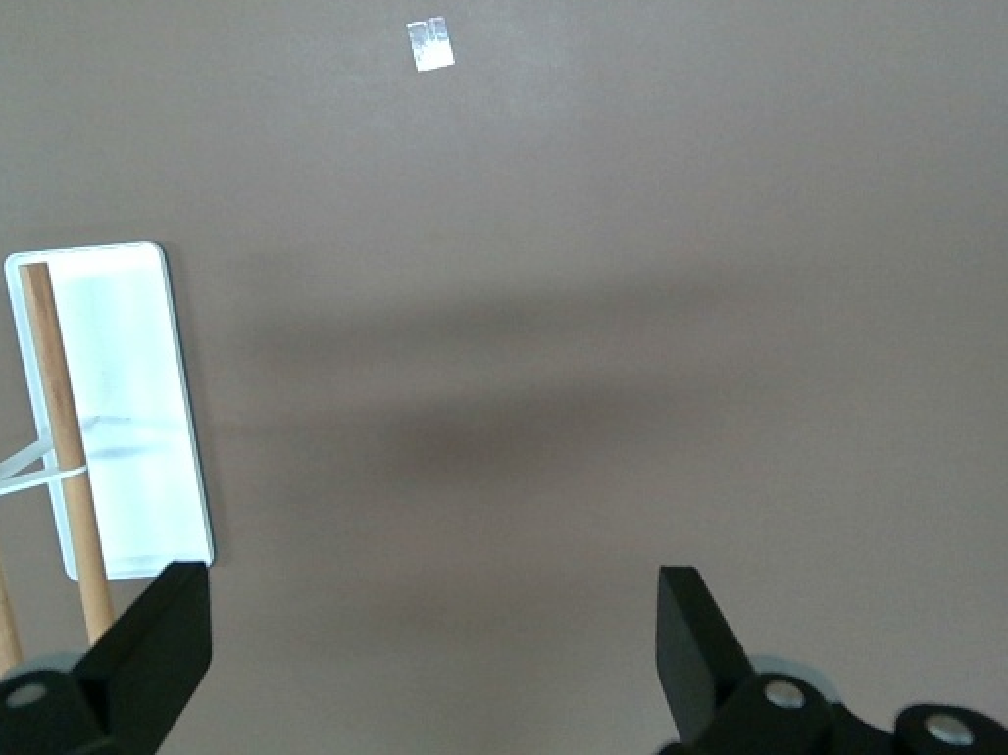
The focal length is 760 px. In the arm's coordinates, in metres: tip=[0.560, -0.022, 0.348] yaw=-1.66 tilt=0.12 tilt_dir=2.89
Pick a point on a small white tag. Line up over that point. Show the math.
Small white tag: pixel (428, 38)
Where the gripper would land: (479, 279)
Error right in the image ~ -0.029 m
Error up in the image ~ 0.156 m
Image right, in the arm's axes = (cos(yaw), sin(yaw)) = (cos(-1.66), sin(-1.66)) = (-0.089, -0.996)
Image up, in the arm's axes = (-sin(yaw), cos(yaw)) = (0.996, -0.089)
Move = error right * image right + error up * image up = -0.029 * (-0.089, -0.996) + 0.156 * (0.996, -0.089) = (0.158, 0.015) m
Target = tip + move = (0.560, -0.022) + (0.158, 0.015) = (0.718, -0.007) m
Length of the move = sqrt(0.158**2 + 0.015**2) = 0.159 m
Lined up before the move (within 0.02 m)? 0.159 >= 0.02, so no
